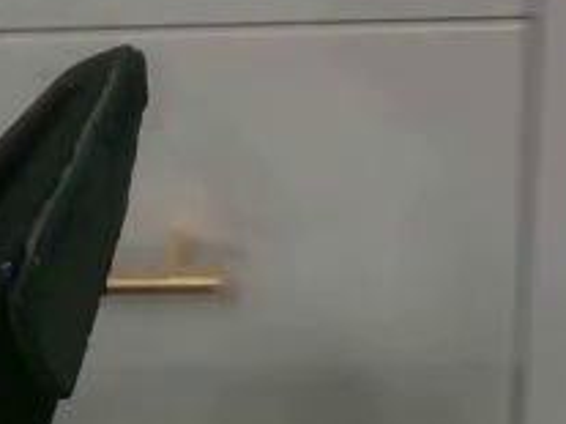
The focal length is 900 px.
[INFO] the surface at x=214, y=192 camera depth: 0.42 m.
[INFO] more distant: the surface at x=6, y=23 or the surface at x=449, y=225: The surface at x=449, y=225.
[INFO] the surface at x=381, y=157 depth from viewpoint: 0.39 m.
